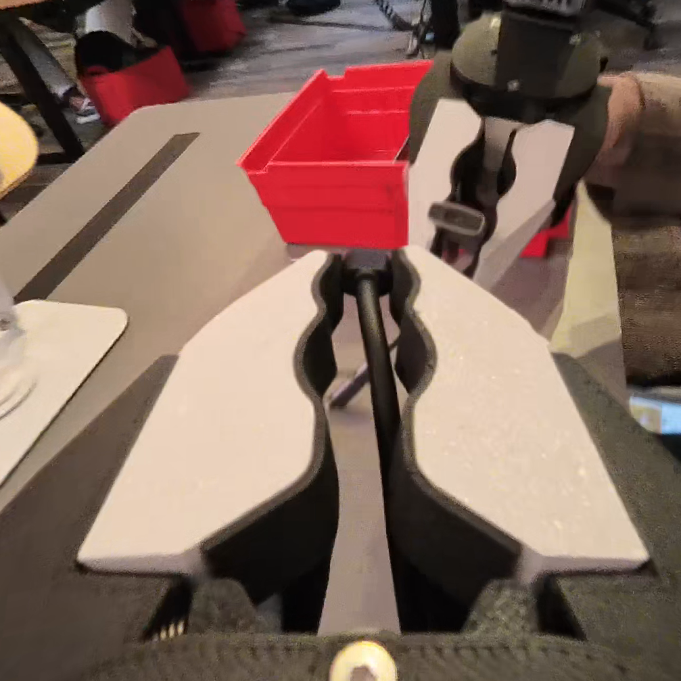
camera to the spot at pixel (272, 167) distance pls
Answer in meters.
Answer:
Around 0.483 meters
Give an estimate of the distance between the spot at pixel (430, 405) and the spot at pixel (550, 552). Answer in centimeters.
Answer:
Around 2.6 centimeters
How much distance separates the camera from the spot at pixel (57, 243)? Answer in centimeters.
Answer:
Around 68.7 centimeters
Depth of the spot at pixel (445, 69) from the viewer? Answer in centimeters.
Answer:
Around 26.5 centimeters
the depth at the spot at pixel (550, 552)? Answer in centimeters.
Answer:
Around 6.4 centimeters
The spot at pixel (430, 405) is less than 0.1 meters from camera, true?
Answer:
Yes
